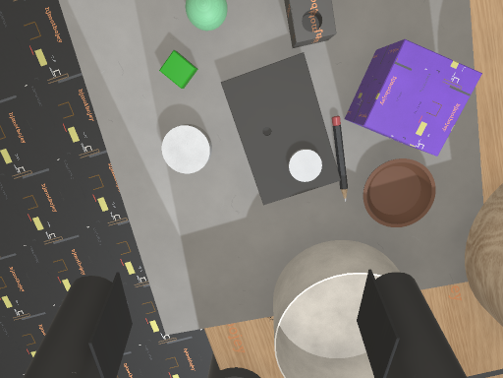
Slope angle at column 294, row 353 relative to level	89 deg
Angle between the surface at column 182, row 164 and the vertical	90 deg
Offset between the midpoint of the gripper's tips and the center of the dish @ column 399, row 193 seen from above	7 inches
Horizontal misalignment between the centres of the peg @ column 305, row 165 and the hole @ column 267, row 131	2 inches
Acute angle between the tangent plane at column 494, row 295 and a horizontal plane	89 deg
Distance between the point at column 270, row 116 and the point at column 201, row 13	5 inches
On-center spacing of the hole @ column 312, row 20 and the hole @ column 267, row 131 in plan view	5 inches
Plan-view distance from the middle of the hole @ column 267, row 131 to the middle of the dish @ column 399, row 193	7 inches
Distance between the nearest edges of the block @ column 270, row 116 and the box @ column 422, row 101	1 inch
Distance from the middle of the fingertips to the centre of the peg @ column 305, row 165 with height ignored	2 inches
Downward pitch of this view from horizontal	75 deg
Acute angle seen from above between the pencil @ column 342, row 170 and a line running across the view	80 deg
